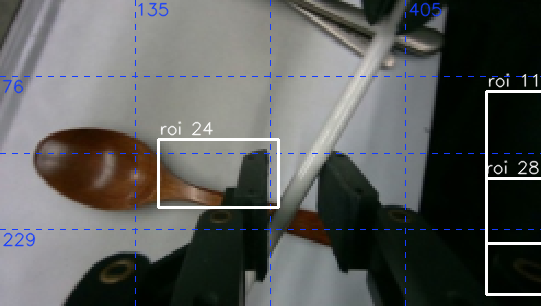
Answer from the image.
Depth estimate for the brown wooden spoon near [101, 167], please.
141 millimeters

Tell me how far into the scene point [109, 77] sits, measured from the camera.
169 millimeters

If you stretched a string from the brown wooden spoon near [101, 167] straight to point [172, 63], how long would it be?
74 millimeters

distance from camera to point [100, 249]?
149 millimeters

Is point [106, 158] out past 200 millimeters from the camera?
no

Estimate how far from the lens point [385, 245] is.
64 millimeters

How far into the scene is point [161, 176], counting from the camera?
143 millimeters

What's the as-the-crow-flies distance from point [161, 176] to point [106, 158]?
29 millimeters

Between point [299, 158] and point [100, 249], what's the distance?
119 millimeters

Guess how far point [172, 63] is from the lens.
169 millimeters

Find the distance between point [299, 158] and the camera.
154 millimeters

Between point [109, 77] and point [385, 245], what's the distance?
177 millimeters

